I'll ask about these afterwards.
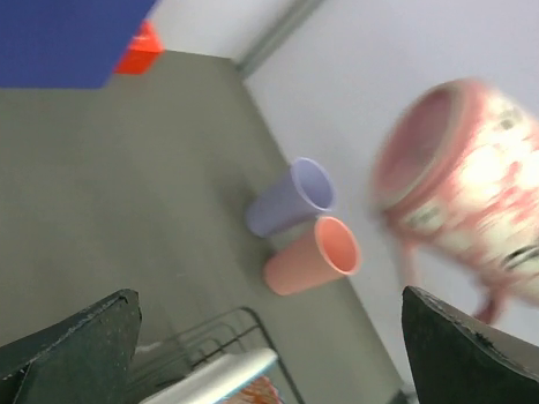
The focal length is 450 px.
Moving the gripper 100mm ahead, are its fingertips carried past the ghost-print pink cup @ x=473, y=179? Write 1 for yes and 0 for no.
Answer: 1
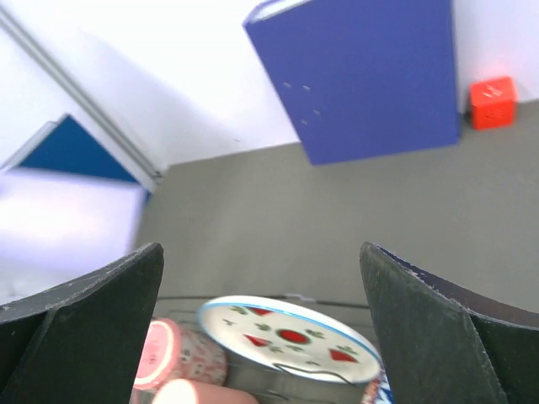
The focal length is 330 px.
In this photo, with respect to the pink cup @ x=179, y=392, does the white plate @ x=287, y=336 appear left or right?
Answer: Right
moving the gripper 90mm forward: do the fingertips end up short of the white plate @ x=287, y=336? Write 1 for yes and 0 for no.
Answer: 0
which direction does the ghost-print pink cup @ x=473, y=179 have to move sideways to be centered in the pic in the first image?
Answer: Left
